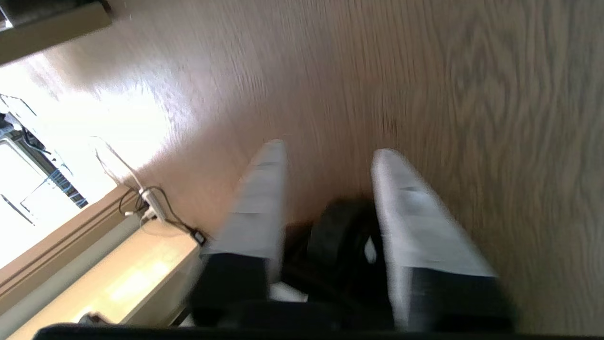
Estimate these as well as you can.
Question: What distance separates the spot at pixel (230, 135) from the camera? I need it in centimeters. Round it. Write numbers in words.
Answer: sixty-three centimetres

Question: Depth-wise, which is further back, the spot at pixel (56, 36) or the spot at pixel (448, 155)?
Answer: the spot at pixel (56, 36)

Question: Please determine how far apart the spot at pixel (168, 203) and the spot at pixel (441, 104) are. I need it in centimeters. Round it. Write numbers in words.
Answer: one hundred sixteen centimetres

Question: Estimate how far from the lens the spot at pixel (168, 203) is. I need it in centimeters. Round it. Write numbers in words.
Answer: one hundred twenty-four centimetres

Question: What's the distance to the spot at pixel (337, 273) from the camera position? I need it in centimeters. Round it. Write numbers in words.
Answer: forty-nine centimetres

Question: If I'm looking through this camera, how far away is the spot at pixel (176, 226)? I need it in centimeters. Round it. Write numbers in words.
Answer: one hundred thirty-two centimetres

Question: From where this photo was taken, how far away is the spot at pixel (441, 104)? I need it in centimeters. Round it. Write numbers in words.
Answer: thirty-four centimetres

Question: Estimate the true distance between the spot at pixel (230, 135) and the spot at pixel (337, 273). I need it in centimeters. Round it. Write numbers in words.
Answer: thirty-four centimetres

